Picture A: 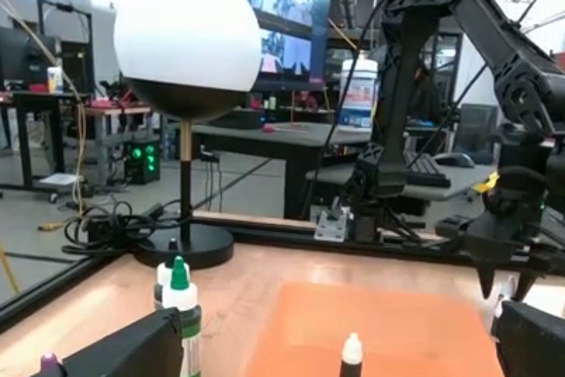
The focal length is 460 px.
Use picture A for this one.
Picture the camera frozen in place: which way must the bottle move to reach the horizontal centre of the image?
Right.
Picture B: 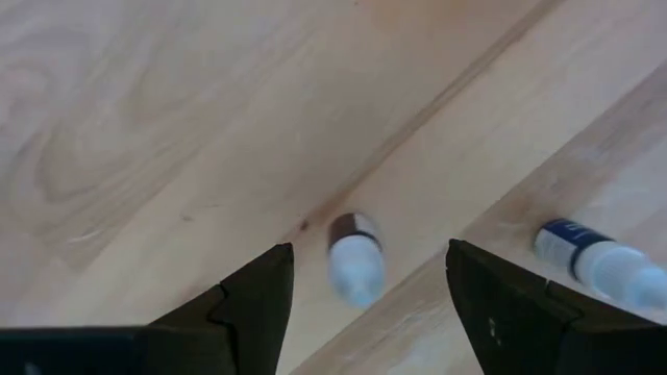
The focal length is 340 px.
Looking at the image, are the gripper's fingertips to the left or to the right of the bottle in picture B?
Left.
